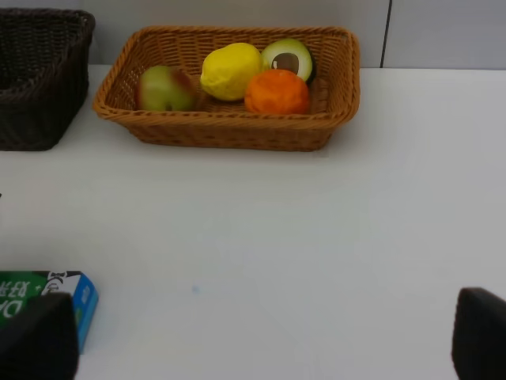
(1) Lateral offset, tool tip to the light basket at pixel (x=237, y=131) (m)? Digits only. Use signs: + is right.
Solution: -0.019
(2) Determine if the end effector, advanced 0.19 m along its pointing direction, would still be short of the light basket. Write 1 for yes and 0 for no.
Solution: 1
